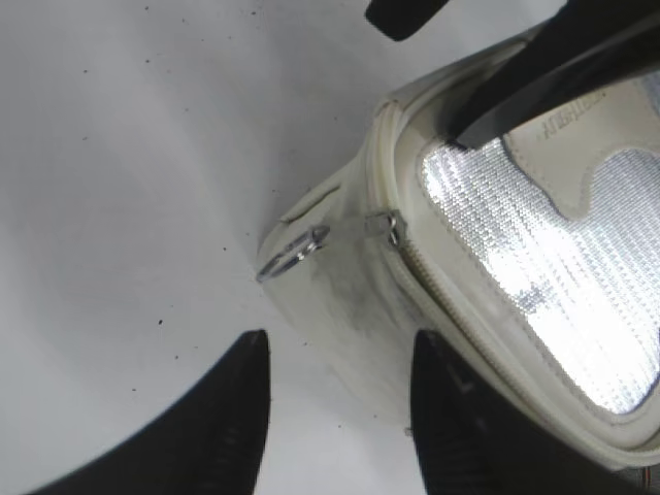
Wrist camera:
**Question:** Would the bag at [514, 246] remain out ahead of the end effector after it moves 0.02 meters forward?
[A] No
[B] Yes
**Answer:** B

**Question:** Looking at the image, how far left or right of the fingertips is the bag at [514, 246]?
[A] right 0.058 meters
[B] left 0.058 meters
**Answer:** A

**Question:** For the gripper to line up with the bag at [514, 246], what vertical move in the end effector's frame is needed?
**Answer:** up 0.010 meters

